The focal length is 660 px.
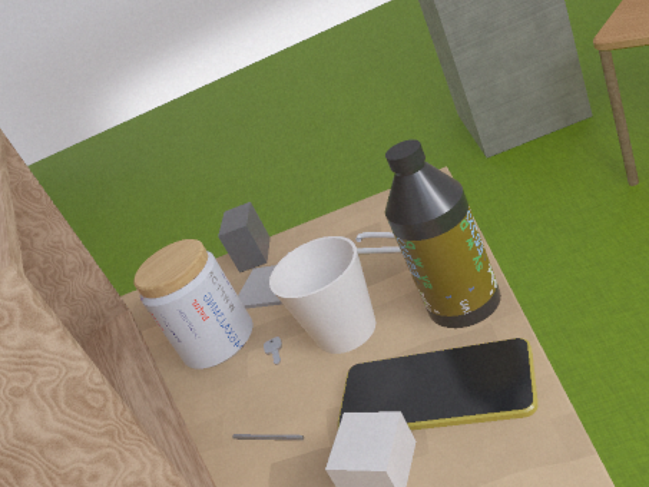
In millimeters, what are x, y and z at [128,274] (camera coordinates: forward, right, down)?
(2854, -859, 134)

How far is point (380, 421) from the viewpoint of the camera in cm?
49.8

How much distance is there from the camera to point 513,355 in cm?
53.4

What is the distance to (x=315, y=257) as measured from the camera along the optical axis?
0.655 m

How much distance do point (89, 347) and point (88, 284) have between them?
0.255 feet

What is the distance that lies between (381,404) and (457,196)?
0.181m

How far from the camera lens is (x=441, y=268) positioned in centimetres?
56.0

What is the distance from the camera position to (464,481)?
47.1cm

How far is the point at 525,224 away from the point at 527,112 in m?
0.522

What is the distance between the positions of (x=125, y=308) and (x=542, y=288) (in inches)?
48.62

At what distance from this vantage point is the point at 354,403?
0.561m

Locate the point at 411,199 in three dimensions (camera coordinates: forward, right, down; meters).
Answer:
(0.537, 0.071, -0.036)

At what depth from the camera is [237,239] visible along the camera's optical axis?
0.805m

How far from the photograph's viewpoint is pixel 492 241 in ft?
6.592

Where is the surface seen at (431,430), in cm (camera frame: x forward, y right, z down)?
(51.8, 8.2, 14.4)

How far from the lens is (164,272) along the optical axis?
0.653m
